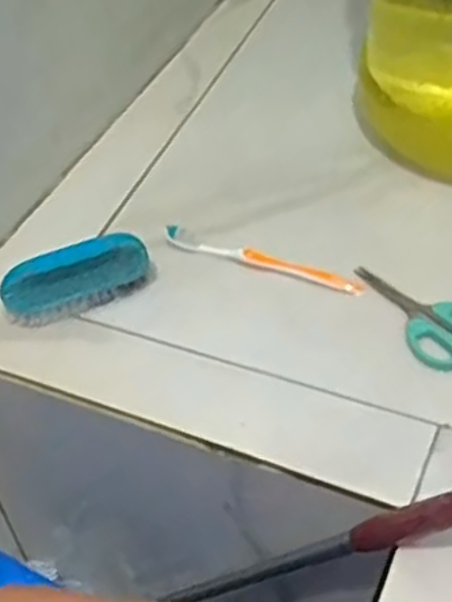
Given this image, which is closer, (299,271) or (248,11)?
(299,271)

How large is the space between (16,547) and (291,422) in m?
0.413

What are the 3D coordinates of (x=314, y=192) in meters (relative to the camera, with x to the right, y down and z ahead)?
(0.081, -0.097, 0.780)

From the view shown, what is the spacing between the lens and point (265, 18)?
0.926 meters

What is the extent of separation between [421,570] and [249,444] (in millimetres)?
142

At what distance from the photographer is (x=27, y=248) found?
748 mm

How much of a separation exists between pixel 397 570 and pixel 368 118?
16.67 inches

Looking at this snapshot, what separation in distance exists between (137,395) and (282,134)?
12.20 inches

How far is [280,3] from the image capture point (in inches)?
37.14

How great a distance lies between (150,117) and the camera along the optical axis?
33.13 inches

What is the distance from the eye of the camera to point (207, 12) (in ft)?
3.098

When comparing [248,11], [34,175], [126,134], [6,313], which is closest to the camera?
[6,313]

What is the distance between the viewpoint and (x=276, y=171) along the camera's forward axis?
79.0 cm

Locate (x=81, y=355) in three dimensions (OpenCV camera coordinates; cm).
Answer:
(-11.4, 4.3, 65.0)

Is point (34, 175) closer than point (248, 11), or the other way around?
point (34, 175)

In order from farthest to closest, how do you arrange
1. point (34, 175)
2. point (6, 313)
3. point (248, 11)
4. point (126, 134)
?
point (248, 11) > point (126, 134) > point (34, 175) > point (6, 313)

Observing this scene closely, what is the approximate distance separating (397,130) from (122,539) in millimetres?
481

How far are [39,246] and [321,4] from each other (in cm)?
42.2

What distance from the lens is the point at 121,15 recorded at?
2.652ft

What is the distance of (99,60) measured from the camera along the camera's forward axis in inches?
31.16

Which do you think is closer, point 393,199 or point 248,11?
point 393,199

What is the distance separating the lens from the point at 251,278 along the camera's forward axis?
69.1 cm

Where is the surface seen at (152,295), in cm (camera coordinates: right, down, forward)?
(-6.1, -0.4, 69.2)
